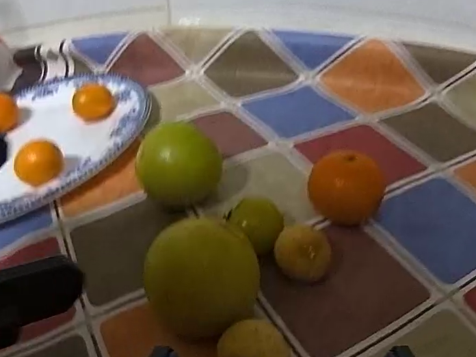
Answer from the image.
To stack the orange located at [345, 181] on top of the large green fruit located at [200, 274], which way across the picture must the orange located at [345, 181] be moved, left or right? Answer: Left
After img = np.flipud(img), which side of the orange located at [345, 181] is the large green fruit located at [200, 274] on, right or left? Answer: Left
